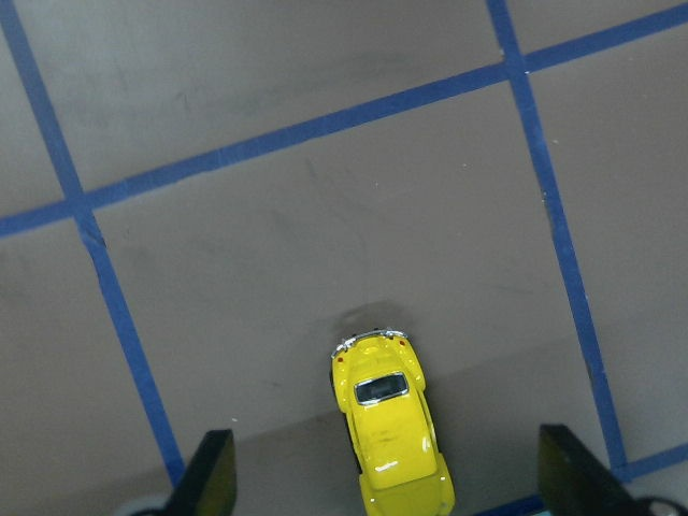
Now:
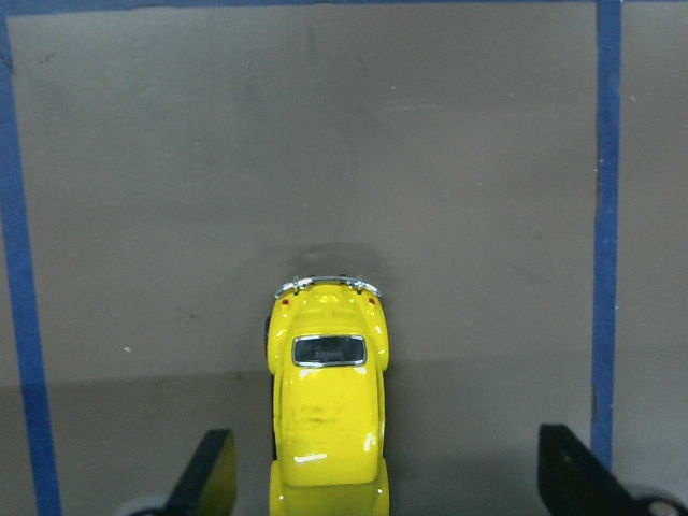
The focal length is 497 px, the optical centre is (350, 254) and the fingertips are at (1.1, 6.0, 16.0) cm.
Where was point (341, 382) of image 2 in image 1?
[395, 409]
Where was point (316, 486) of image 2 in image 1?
[396, 485]
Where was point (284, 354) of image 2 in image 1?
[349, 398]
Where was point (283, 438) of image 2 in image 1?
[363, 457]
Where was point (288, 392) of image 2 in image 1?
[360, 425]
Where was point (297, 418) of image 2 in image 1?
[370, 441]
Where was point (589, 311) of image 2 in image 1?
[567, 305]
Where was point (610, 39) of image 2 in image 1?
[526, 103]
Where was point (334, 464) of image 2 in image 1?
[405, 467]
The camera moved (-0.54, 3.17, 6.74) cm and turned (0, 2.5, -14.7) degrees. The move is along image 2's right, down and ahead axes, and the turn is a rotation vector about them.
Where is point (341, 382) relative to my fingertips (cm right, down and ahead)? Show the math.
In image 1: (395, 409)
Lens distortion: small
Without the rotation = (395, 409) rotated by (0, -2.5, 14.7) degrees = (333, 412)
Shift in y = 412 − 382 = 30 px
Pixels from centre = 412 − 254 = 158 px
Depth = (focal length × move down − pixels from centre × move ahead) / shift = (497 × 3.17 − 158 × 6.74) / 30 = (1575.49 − 1064.92) / 30 = 510.57 / 30 = 17.0 cm
Right of the camera = (x − centre x) × depth / focal length = (341 − 350) × 17.0 / 497 = -0.3 cm
Down from the camera = (y − centre y) × depth / focal length = (382 − 254) × 17.0 / 497 = 4.4 cm
Offset = (right, down, depth) − fingertips = (-0.3, 4.4, 17.0) − (1.1, 6.0, 16.0) = (-1.4, -1.6, 1.0) cm
Between the fingers? maybe
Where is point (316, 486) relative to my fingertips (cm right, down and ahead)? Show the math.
In image 1: (396, 485)
Lens distortion: small
Without the rotation = (396, 485) rotated by (0, -2.5, 14.7) degrees = (314, 486)
Shift in x = 314 − 316 = -2 px, too small to triangulate
Depth ≈ 17.2 cm
Right of the camera = (x − centre x) × depth / focal length = (316 − 350) × 17.2 / 497 = -1.2 cm
Down from the camera = (y − centre y) × depth / focal length = (486 − 254) × 17.2 / 497 = 8.0 cm
Offset = (right, down, depth) − fingertips = (-1.2, 8.0, 17.2) − (1.1, 6.0, 16.0) = (-2.3, 2.0, 1.2) cm
Between the fingers? no
